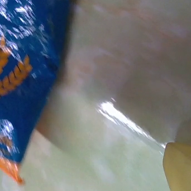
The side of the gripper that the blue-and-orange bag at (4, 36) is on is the left.
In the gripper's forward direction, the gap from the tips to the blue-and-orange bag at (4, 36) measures 46 millimetres.
